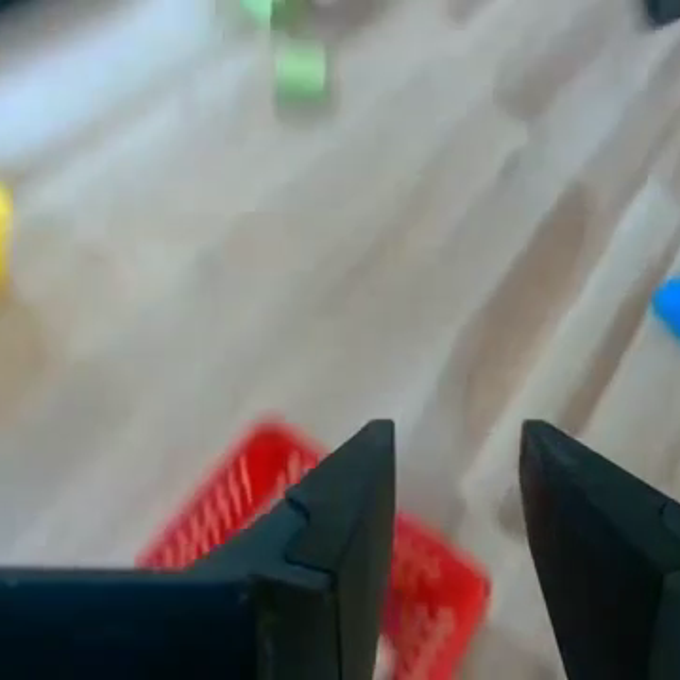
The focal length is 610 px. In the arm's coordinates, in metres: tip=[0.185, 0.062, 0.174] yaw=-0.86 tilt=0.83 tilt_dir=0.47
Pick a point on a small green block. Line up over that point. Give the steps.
Small green block: at (299, 57)
Spot straight below the gripper: (326, 570)
Gap right in the image ≈ -0.039 m
Gap up in the image ≈ 0.298 m
Image right, in the arm's axes = (cos(yaw), sin(yaw)) = (cos(-0.86), sin(-0.86)) = (0.652, -0.758)
Image up, in the arm's axes = (-sin(yaw), cos(yaw)) = (0.758, 0.652)
Move = gap right × image right + gap up × image up = -0.039 × (0.652, -0.758) + 0.298 × (0.758, 0.652) = (0.200, 0.224) m
Target = tip + move = (0.185, 0.062) + (0.200, 0.224) = (0.385, 0.286) m
Distance to move = √(0.200² + 0.224²) = 0.300 m
Lined up before moving (within 0.02 m)? 0.300 ≥ 0.02, so no
